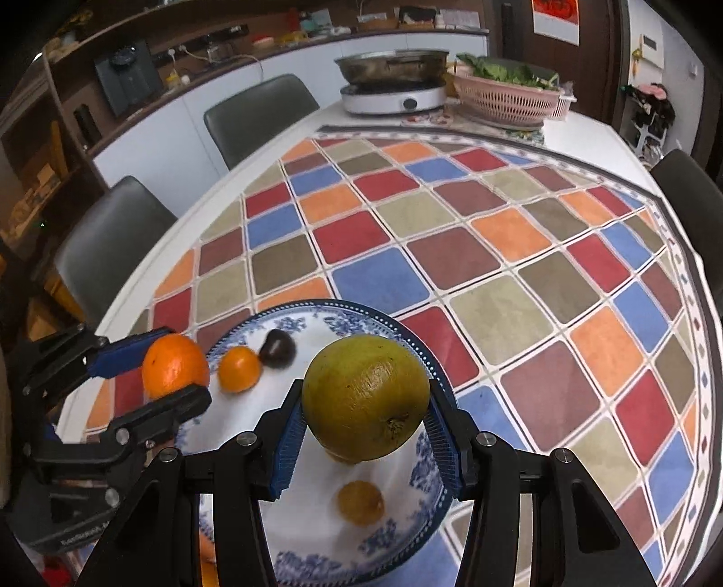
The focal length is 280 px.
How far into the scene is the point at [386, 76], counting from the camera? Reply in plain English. Somewhere near 41.3 centimetres.
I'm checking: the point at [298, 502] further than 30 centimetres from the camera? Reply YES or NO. NO
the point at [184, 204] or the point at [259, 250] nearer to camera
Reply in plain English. Pretty sure it's the point at [259, 250].
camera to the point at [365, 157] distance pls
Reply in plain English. Its depth is about 38.5 centimetres.
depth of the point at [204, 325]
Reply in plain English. It's about 25.0 centimetres away.
